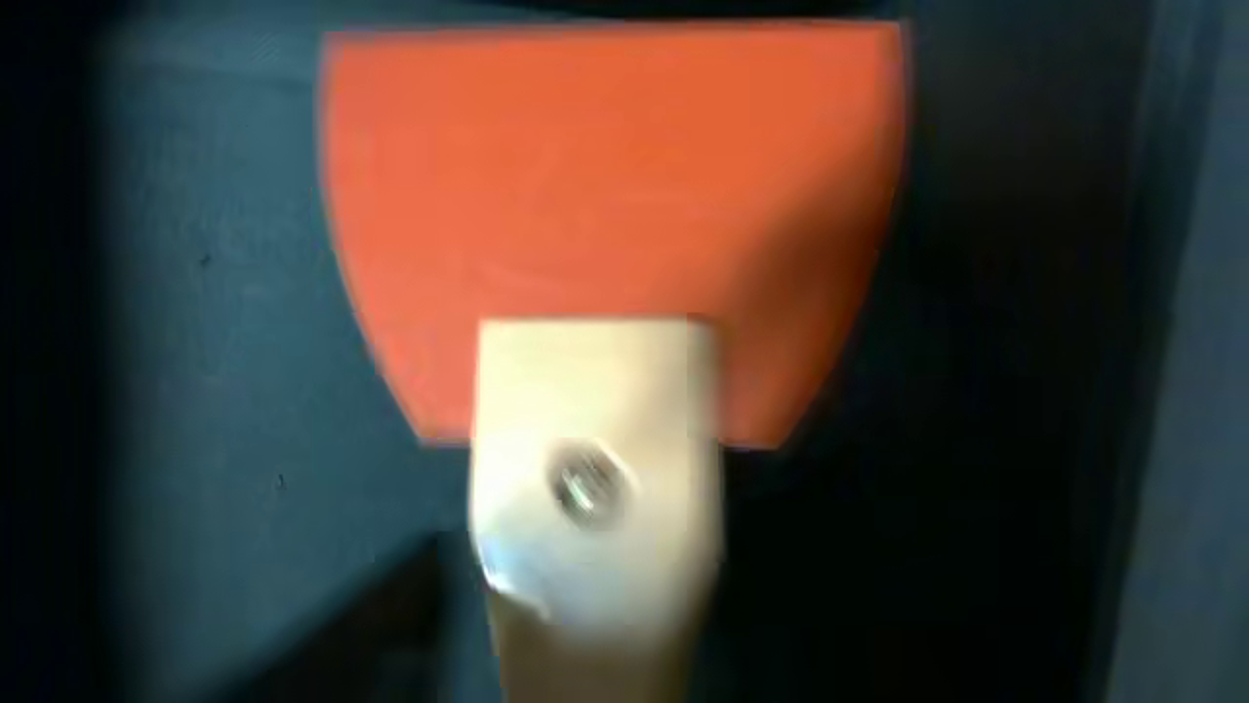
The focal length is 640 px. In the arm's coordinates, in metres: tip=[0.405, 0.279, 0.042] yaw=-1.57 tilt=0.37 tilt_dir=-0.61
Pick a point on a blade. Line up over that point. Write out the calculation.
Blade: at (604, 213)
Spot straight below the gripper: (617, 581)
Error right in the image ≈ -0.004 m
Error up in the image ≈ 0.054 m
Image right, in the arm's axes = (cos(yaw), sin(yaw)) = (cos(-1.57), sin(-1.57)) = (0.001, -1.000)
Image up, in the arm's axes = (-sin(yaw), cos(yaw)) = (1.000, 0.001)
Move = error right · image right + error up · image up = -0.004 · (0.001, -1.000) + 0.054 · (1.000, 0.001) = (0.054, 0.004) m
Goal = tip + move = (0.405, 0.279) + (0.054, 0.004) = (0.459, 0.283) m
Distance to move = √(0.054² + 0.004²) = 0.054 m
Lined up already (within 0.02 m)? 0.054 ≥ 0.02, so no
